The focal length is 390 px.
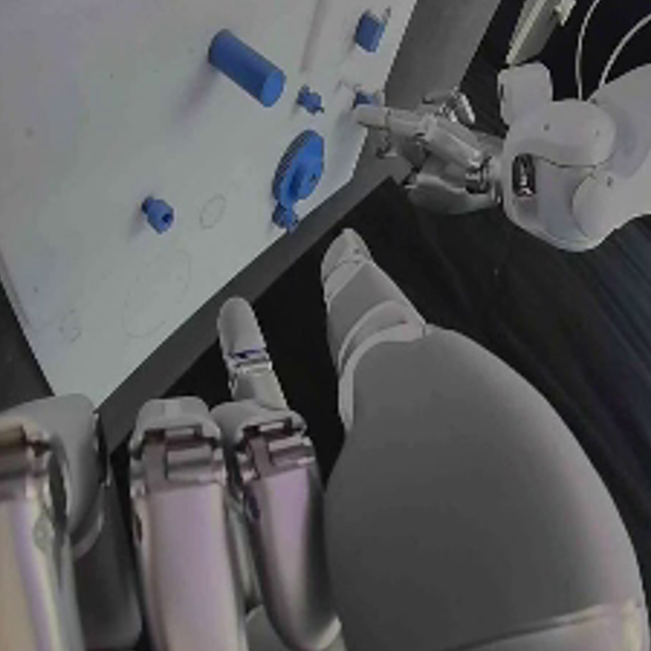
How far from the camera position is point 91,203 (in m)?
0.160

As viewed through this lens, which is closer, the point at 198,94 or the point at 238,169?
the point at 198,94

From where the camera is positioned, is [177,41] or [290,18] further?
[290,18]

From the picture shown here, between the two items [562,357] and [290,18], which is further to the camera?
[562,357]

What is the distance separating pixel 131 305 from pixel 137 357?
0.054m

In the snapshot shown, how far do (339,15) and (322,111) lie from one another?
0.221 feet

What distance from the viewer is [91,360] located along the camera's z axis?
23.1cm

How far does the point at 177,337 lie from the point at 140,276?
11.6 cm

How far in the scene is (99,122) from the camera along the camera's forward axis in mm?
140

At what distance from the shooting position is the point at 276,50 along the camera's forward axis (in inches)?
8.79

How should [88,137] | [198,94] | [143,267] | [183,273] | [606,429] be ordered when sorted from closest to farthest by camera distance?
[88,137]
[198,94]
[143,267]
[183,273]
[606,429]

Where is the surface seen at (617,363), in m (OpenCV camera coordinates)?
(1.141, 0.102, 1.258)

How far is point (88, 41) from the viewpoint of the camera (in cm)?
11.5

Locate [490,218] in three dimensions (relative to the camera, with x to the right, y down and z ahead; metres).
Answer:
(0.588, -0.316, 1.310)

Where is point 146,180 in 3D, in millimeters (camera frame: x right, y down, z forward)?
(-92, -60, 186)

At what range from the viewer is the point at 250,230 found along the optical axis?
0.341m

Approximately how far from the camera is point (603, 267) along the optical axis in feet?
5.246

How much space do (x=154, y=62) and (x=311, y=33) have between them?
0.132 metres

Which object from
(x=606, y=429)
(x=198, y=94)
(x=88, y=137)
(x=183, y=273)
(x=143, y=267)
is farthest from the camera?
(x=606, y=429)

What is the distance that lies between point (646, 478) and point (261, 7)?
1.519 metres

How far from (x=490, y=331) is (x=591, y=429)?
1.439ft

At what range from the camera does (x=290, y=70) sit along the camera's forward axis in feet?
0.821

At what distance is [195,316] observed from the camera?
0.353 m
